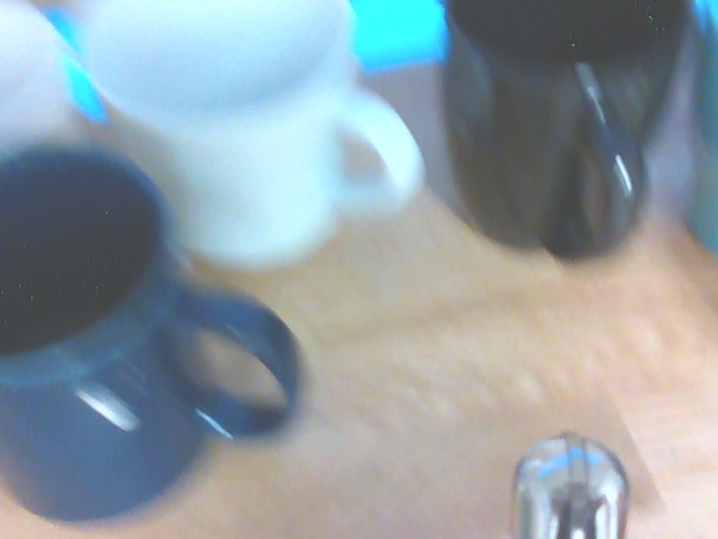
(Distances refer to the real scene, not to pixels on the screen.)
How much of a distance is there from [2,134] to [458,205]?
0.573 feet

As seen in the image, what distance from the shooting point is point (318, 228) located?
381 millimetres

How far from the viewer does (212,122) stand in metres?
0.31

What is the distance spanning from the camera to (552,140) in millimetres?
321

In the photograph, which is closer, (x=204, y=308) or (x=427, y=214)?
(x=204, y=308)

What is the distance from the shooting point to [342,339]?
0.36 metres

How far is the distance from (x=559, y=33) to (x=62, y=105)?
0.18 metres

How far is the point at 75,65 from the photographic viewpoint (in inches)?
13.76

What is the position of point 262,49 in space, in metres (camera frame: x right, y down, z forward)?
(-0.037, -0.085, 0.382)

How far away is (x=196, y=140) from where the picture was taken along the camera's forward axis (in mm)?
317

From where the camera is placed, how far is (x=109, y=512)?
12.29 inches

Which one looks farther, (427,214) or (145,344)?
(427,214)

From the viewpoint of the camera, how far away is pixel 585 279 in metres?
0.38

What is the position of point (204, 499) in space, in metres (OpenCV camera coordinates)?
(-0.051, 0.076, 0.324)

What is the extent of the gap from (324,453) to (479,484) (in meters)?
0.05

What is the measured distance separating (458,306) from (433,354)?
0.02 meters

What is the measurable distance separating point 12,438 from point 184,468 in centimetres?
6.3

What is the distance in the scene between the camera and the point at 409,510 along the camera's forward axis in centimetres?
32.3

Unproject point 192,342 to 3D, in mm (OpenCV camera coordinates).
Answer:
(-50, 22, 293)

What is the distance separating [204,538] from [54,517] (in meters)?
0.05
